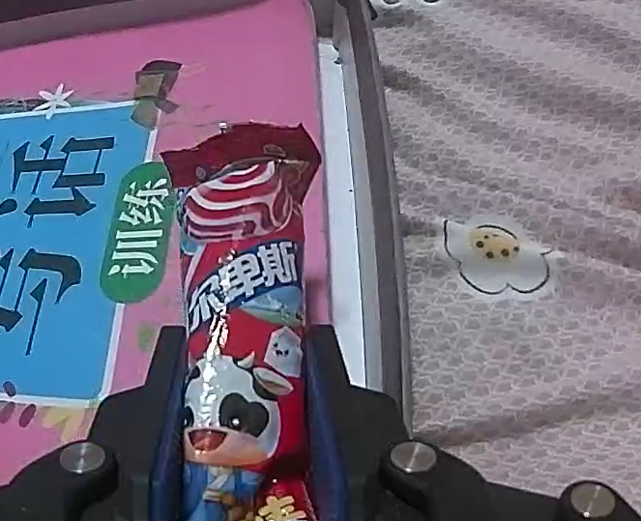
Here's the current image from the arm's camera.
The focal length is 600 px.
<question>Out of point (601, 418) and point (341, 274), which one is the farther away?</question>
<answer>Point (341, 274).</answer>
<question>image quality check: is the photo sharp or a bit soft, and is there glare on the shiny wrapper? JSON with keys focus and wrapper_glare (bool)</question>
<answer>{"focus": "a bit soft", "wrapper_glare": true}</answer>
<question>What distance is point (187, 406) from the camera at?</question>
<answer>10.0 centimetres.</answer>
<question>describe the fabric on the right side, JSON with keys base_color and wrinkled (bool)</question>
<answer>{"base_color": "pale greyish pink", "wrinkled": true}</answer>
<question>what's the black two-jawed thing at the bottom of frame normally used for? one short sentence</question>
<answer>It's a gripper, used for grasping and holding objects.</answer>
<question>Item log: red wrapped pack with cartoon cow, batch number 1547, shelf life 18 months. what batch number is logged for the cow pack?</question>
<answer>batch 1547</answer>
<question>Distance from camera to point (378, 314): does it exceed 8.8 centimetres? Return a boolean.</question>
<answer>True</answer>
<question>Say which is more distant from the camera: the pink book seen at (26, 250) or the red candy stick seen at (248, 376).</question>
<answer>The pink book.</answer>
